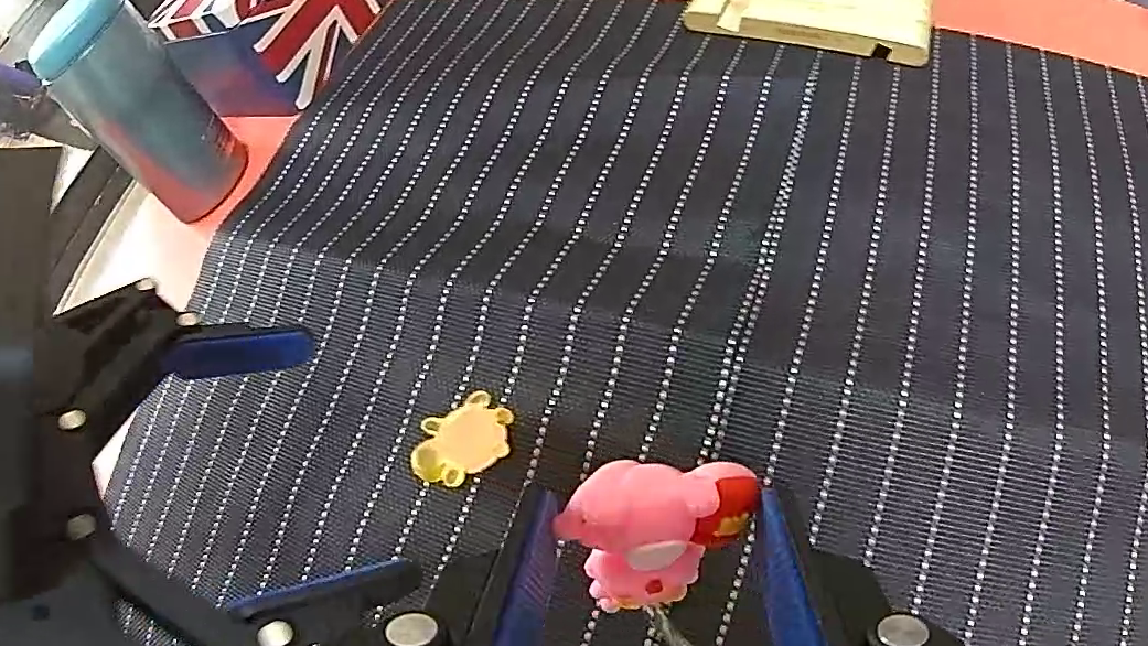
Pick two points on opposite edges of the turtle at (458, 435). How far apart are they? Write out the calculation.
Real size: about 2.6 cm
Opposite edges: (446, 413), (480, 476)
Size in the image = sqrt((480 - 446)^2 + (476 - 413)^2) = 72 px
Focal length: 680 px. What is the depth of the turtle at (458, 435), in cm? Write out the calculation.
Distance = focal length * real size / size in the image = 680 * 2.6 / 72 = 24.6 cm
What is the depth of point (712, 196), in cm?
28.4
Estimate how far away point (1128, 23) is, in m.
0.298
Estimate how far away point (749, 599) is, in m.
0.209
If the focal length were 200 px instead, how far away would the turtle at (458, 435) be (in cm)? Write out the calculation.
Distance = focal length * real size / size in the image = 200 * 2.6 / 72 = 7.2 cm
